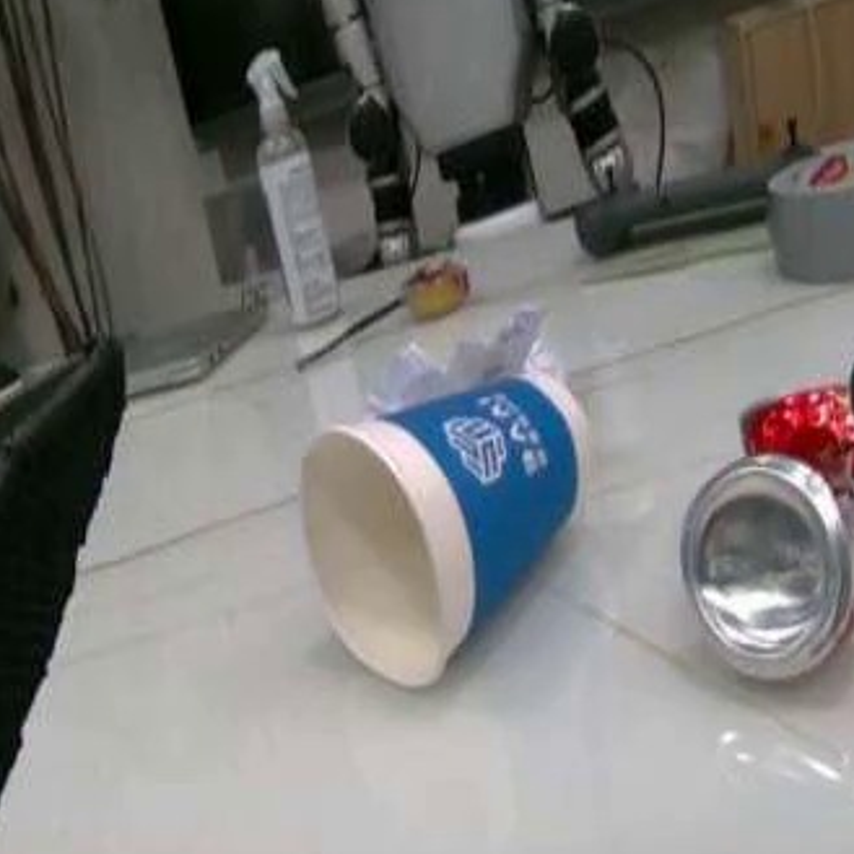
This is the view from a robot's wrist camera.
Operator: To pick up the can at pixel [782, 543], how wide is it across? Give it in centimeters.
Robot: about 5.3 centimeters
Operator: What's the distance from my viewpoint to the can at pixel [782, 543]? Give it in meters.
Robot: about 0.277 meters
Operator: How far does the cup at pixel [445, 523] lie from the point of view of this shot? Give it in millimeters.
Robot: about 317 millimeters
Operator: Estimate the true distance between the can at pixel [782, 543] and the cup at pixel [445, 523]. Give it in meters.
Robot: about 0.117 meters
